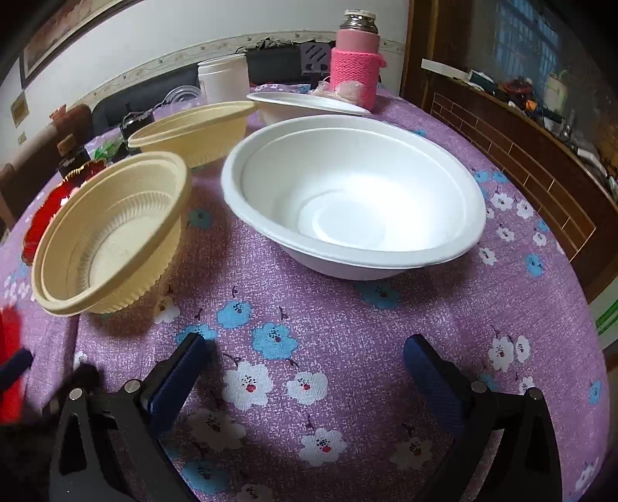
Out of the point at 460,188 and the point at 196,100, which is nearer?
the point at 460,188

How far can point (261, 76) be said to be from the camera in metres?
0.962

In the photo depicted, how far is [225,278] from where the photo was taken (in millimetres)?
133

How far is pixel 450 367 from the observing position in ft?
0.239

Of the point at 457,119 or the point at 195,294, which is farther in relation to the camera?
the point at 457,119

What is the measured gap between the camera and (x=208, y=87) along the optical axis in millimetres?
271

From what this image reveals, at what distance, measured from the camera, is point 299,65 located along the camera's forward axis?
37.85 inches

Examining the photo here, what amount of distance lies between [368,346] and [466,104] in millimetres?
1086

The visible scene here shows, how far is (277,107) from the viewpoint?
17.4 centimetres

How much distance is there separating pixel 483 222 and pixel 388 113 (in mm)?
311

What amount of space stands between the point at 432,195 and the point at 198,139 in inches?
7.55

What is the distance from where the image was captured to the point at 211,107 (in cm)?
23.7

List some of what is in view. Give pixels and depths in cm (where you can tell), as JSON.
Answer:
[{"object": "cream bowl", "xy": [112, 231], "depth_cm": 15.9}, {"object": "wooden sideboard", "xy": [522, 135]}, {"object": "pink-sleeved flask", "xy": [355, 65], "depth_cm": 24.7}, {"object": "shallow white bowl", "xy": [309, 104]}, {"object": "white jar", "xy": [224, 81], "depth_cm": 26.7}, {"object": "purple flowered tablecloth", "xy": [309, 328], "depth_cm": 11.7}]

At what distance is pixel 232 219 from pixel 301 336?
0.097 metres

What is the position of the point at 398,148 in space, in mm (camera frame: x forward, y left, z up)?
(155, -70, 90)

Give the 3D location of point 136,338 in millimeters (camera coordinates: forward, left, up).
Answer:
(108, 99, -42)

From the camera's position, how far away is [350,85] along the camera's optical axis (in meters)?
0.258

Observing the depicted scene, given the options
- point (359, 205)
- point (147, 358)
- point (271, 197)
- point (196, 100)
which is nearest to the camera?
point (147, 358)
